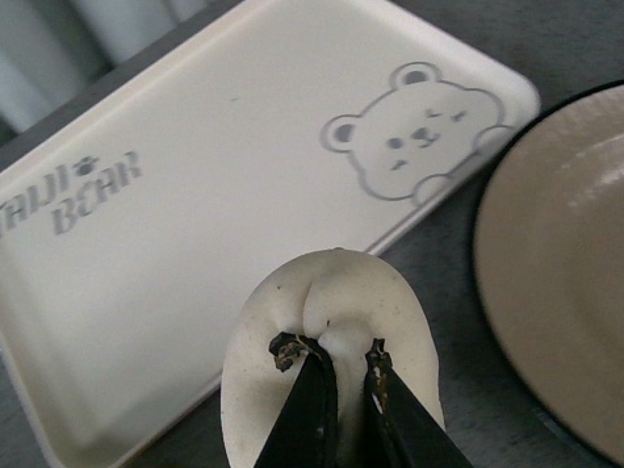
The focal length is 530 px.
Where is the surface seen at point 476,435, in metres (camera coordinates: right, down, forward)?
(0.083, 0.102, 0.264)

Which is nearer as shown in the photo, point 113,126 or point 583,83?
point 583,83

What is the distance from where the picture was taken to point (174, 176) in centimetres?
40.3

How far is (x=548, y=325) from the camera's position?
25.5cm

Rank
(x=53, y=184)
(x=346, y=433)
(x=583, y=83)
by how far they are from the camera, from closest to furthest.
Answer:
(x=346, y=433)
(x=583, y=83)
(x=53, y=184)

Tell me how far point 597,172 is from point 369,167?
0.448 feet

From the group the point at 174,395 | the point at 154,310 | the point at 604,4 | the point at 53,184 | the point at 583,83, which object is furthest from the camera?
the point at 53,184

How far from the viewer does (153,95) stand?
1.539ft

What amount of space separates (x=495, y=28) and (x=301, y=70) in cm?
15.3

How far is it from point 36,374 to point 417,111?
1.021ft

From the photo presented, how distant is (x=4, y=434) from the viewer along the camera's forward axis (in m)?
0.316

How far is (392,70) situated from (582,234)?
193 mm

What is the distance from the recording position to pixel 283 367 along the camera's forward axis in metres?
0.098

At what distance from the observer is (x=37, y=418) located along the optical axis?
0.295 metres

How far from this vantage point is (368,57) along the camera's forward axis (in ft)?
1.377

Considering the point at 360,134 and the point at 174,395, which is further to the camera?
the point at 360,134

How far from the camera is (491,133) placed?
1.171 feet

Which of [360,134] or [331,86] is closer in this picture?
[360,134]

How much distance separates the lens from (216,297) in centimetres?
33.1

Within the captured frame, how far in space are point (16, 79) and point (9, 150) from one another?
70 millimetres

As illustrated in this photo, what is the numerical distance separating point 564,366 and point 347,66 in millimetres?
277

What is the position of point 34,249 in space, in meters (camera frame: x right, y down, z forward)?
(-0.215, 0.012, 0.396)

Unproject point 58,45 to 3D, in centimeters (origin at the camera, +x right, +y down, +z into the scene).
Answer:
(-22.5, -16.7, 46.1)
